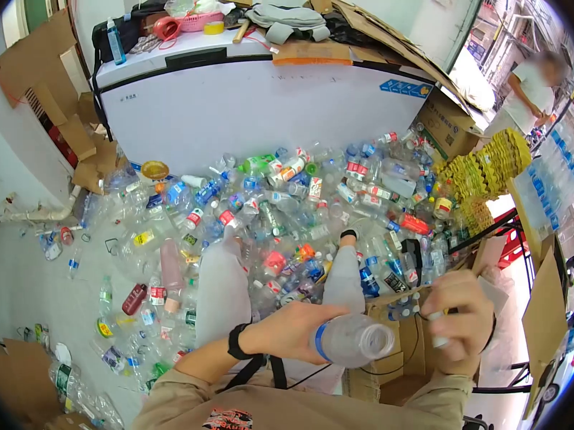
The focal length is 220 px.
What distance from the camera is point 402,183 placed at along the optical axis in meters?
1.23

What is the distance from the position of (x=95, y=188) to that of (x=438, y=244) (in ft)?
7.65

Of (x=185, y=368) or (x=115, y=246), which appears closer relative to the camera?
(x=185, y=368)

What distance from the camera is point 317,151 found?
126.3cm

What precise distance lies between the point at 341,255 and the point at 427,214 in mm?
628

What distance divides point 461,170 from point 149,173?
1.95m

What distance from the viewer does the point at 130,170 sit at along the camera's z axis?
1100 mm

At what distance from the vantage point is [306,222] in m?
1.02

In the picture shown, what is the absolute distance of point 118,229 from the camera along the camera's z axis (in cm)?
100.1

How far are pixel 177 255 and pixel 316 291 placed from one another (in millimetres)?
674

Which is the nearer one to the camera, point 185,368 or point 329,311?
point 329,311

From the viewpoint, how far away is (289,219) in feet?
3.34

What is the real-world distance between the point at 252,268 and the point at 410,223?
940 mm

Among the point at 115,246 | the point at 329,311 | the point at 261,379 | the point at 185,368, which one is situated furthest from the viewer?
the point at 115,246

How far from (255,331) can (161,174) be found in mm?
1086

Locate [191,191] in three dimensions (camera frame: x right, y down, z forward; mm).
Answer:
(-519, -128, 1117)

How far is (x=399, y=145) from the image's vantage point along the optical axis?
1332mm

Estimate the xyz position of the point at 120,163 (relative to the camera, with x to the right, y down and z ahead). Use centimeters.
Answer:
(-119.2, -36.1, 121.8)

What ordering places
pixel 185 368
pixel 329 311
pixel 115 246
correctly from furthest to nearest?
pixel 115 246 > pixel 185 368 > pixel 329 311

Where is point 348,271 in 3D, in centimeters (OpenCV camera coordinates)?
(25.4, 23.5, 86.6)

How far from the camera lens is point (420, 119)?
53.07 inches

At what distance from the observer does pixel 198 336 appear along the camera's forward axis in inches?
19.56

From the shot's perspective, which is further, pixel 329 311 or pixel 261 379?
pixel 261 379
